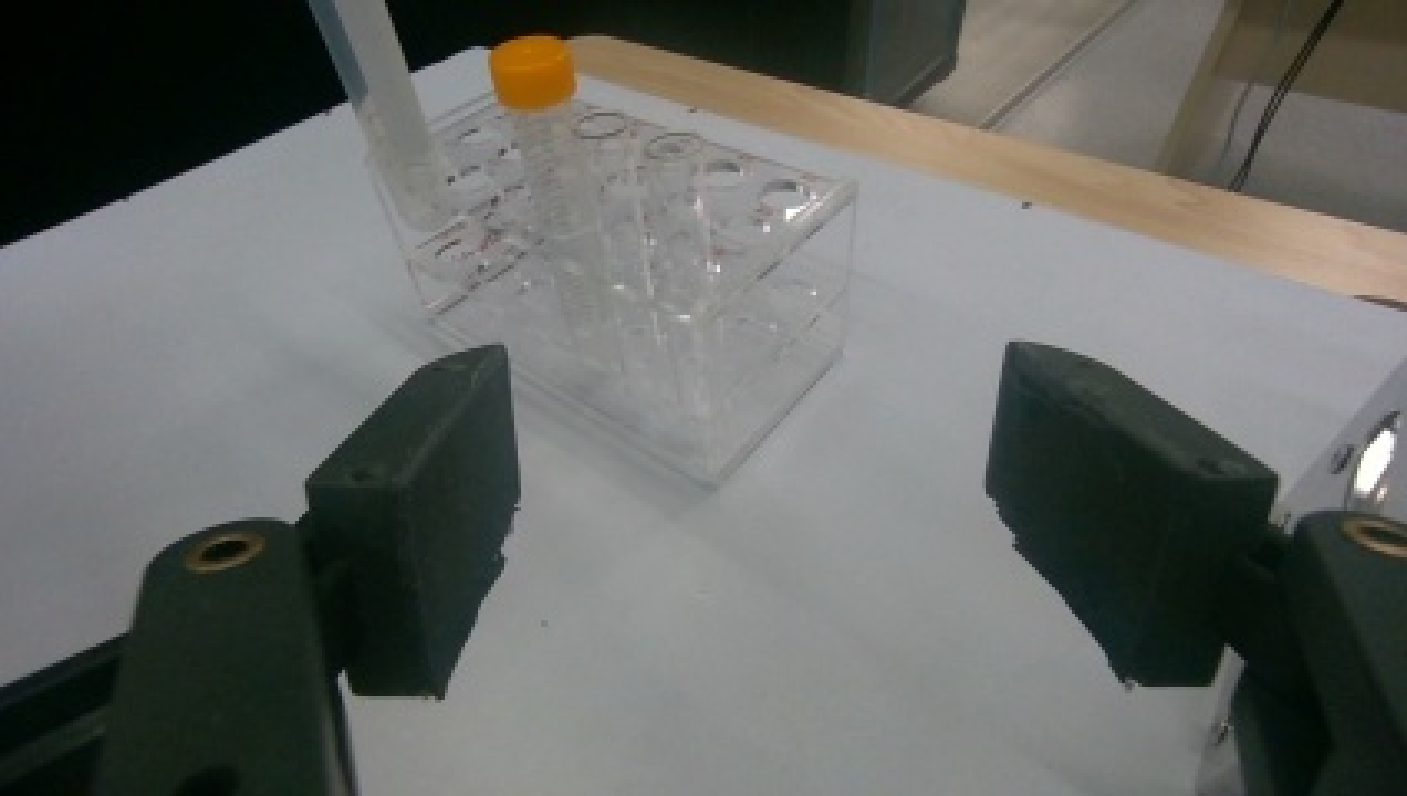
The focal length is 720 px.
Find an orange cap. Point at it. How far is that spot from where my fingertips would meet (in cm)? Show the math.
Where the fingertips would meet: at (760, 439), depth ≈ 11.2 cm
Orange cap: at (529, 61), depth ≈ 18.0 cm
Forward = object depth - fingertip depth = 18.0 - 11.2 = 6.8 cm
Right of the fingertips ≈ -5.2 cm
Down from the fingertips ≈ -9.1 cm
Distance = √(forward² + right² + down²) = √(6.8² + (-5.2)² + (-9.1)²) = 12.5 cm
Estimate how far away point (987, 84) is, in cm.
201.1
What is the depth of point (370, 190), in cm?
38.5
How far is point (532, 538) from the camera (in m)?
0.23
